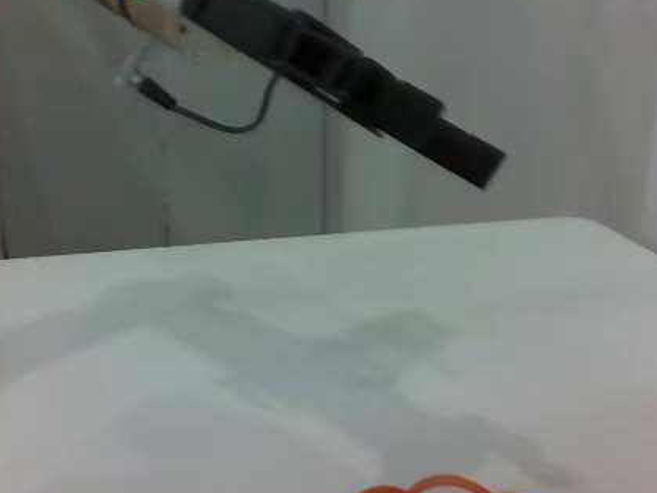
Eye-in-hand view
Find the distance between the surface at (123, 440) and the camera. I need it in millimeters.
498 mm
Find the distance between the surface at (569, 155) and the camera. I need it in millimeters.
950 mm
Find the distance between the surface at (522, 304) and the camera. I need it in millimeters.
692 mm
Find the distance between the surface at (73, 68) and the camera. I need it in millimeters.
1445 mm
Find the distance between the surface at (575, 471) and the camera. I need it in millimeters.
495 mm
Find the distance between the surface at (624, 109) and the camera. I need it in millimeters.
864 mm
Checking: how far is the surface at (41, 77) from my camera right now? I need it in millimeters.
1440 mm
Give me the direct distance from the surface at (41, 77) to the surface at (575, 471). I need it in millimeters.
1161 mm
